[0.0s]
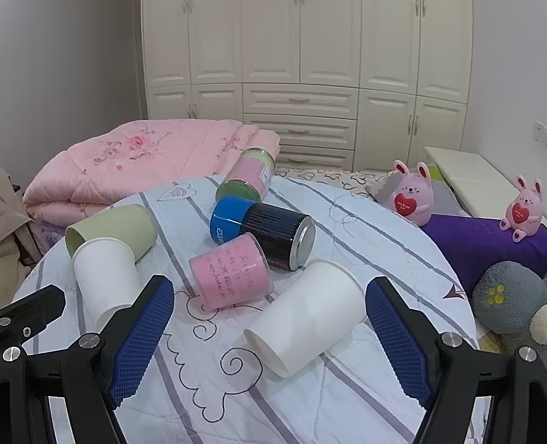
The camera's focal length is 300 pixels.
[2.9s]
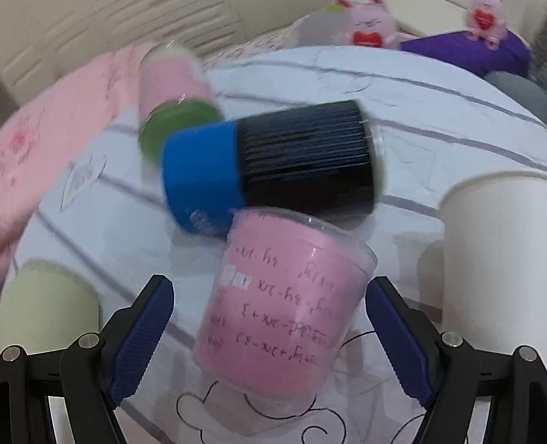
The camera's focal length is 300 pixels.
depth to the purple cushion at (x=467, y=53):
0.463 meters
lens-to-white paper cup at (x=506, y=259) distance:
0.084 meters
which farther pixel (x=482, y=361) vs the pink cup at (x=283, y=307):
the pink cup at (x=283, y=307)
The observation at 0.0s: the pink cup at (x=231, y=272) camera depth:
0.268 meters
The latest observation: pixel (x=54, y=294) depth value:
0.132 meters
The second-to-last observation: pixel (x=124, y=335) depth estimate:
0.077 meters
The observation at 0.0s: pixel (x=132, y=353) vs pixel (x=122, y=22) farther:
pixel (x=122, y=22)
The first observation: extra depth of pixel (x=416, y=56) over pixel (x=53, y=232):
0.539 meters
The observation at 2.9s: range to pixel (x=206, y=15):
1.409 meters
